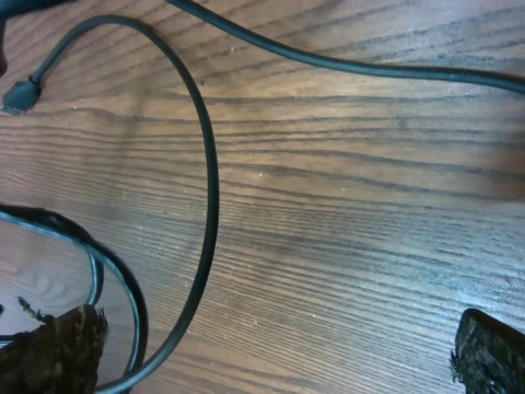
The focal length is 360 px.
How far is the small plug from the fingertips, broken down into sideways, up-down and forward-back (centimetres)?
left by 18.7 / up by 3.0 / forward by 17.8

